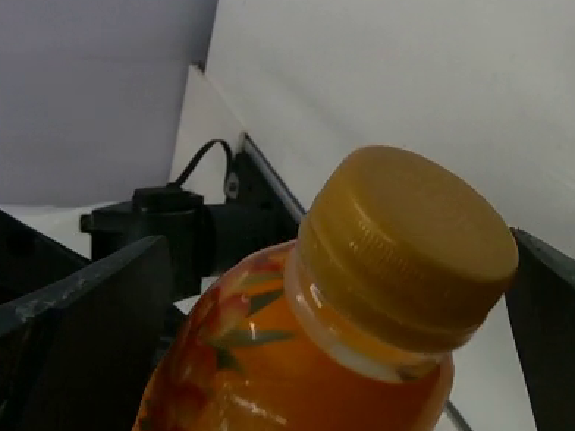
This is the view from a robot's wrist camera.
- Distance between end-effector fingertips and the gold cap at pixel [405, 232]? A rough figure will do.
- ~5 cm
